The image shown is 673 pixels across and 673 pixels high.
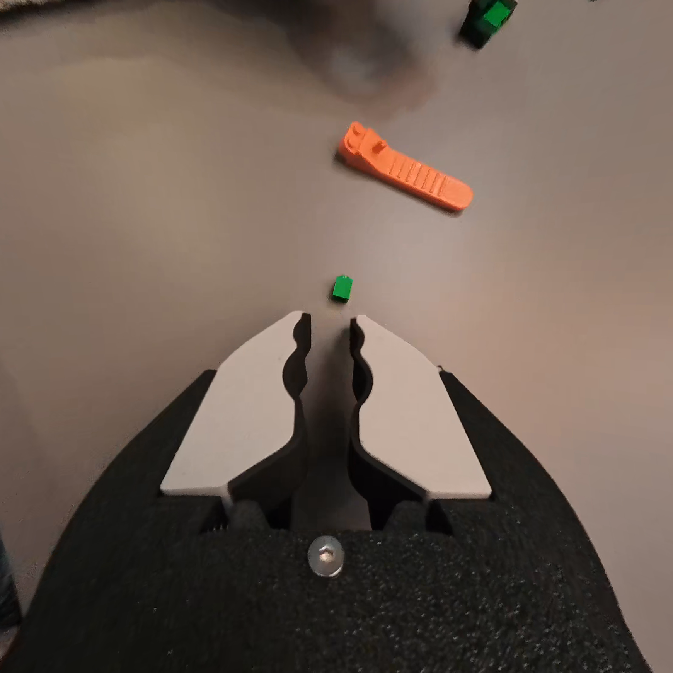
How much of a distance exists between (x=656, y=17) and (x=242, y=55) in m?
0.26

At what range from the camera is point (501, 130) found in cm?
18.0

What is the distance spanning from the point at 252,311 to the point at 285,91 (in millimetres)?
123

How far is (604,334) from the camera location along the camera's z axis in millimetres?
166

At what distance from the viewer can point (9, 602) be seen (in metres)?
0.14

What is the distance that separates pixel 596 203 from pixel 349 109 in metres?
0.15

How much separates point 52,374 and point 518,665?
0.17 metres

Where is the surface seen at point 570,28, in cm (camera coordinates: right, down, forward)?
(14.4, -19.0, 19.8)

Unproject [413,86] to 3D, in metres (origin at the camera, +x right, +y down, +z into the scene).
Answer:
(0.043, -0.141, 0.179)

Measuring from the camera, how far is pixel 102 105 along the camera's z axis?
0.16 m

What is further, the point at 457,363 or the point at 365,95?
the point at 365,95

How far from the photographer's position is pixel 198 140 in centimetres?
15.9

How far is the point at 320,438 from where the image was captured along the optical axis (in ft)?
0.46

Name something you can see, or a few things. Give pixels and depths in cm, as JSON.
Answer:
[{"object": "orange brick separator", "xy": [404, 168], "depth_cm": 16.2}, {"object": "held assembly", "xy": [488, 14], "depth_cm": 18.3}, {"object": "single small green brick", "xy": [342, 289], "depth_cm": 14.7}]

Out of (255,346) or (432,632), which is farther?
(255,346)

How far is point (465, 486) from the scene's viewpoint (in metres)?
0.06

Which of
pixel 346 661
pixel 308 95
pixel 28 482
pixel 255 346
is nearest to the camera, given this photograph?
pixel 346 661

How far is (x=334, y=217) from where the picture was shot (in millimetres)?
160
